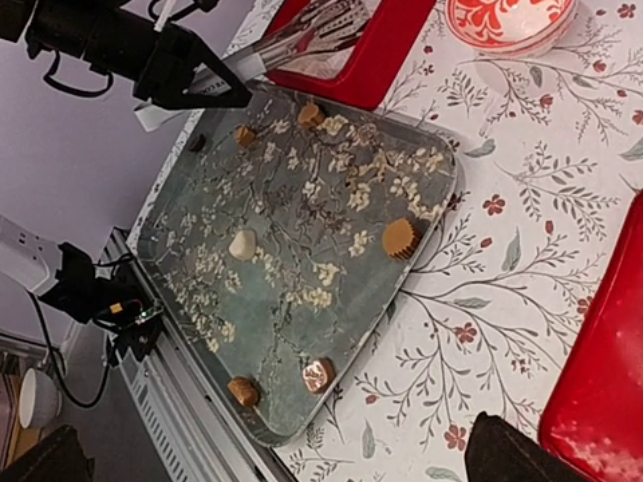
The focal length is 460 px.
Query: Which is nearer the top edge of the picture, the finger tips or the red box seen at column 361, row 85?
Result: the red box seen at column 361, row 85
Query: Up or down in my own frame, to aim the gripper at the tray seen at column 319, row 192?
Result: down
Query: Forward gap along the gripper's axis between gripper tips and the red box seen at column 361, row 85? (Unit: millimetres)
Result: 369 mm
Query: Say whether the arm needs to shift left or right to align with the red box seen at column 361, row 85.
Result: right
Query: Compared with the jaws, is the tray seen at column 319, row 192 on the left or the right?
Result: right
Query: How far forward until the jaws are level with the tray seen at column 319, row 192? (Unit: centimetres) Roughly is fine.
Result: 35 cm
